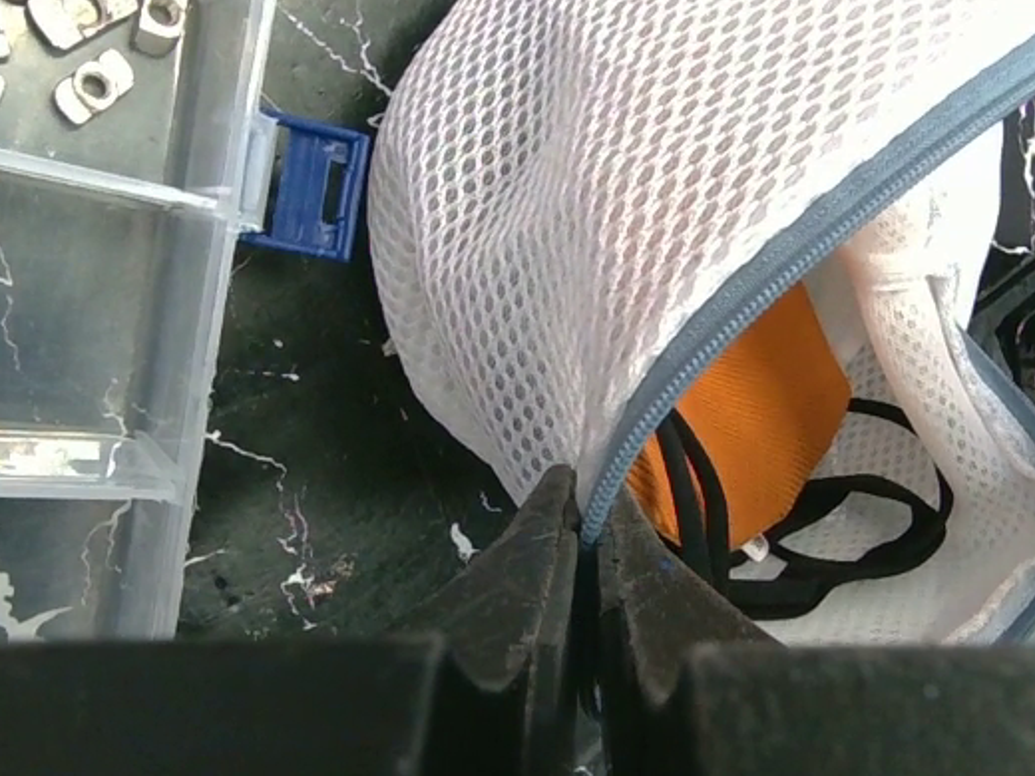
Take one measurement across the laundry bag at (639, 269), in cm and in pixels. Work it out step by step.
True size ≈ 13.9 cm
Opposite edges: (375, 269), (980, 269)
Size in the image = 980 − 375 = 605 px
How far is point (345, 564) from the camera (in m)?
0.217
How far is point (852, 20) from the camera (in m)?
0.122
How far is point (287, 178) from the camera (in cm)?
17.0
